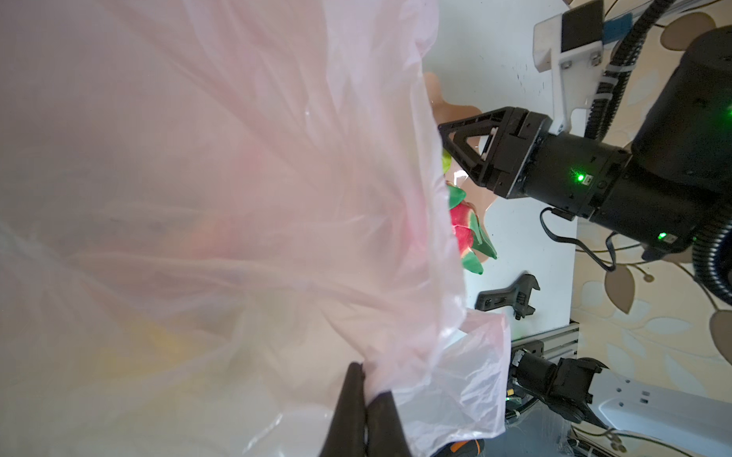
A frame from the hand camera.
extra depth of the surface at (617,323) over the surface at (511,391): 135 millimeters
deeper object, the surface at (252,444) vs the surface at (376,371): The surface at (252,444)
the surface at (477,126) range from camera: 240 millimeters
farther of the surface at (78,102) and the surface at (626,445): The surface at (626,445)
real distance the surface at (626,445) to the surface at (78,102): 1093 millimeters
